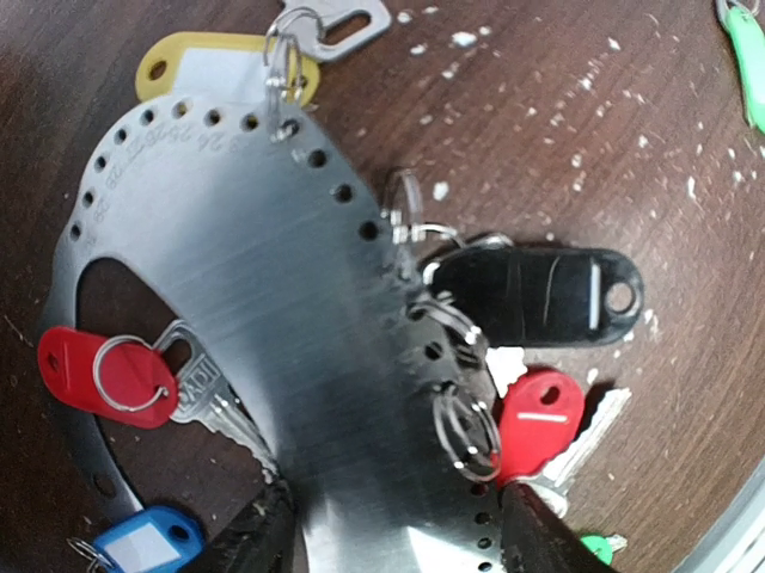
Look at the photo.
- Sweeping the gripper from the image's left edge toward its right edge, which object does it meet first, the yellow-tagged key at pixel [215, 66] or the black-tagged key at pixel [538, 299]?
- the yellow-tagged key
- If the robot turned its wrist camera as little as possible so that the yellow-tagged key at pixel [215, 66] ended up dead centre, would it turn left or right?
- left
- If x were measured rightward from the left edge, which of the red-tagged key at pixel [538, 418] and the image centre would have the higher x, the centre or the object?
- the object
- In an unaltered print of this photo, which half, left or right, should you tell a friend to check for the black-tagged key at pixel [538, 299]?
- right
